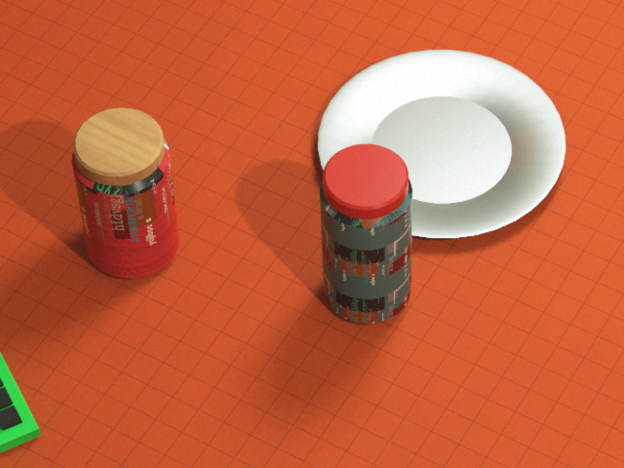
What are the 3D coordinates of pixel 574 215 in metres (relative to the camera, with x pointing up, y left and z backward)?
(0.015, -0.215, -1.813)

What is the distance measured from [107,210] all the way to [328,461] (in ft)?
0.846

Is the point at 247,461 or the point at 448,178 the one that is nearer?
the point at 247,461

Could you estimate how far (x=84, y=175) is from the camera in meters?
1.703

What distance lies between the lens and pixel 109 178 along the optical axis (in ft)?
5.529

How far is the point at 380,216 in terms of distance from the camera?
1.646 metres

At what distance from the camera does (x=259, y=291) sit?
69.89 inches

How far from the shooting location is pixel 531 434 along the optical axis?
168.4 centimetres

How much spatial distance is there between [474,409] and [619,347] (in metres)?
0.129

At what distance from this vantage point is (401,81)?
189.5 cm

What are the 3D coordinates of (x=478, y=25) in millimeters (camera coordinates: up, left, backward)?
(183, -146, -1947)

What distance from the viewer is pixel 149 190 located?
170.4cm

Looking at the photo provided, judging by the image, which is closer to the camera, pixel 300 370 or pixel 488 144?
pixel 300 370

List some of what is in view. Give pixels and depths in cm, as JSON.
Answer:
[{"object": "jar", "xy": [126, 193], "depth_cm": 169.5}]

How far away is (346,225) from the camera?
1.652m

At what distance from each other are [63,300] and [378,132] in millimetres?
305

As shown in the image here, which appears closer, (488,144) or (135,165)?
(135,165)

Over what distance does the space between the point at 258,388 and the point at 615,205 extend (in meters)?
0.339
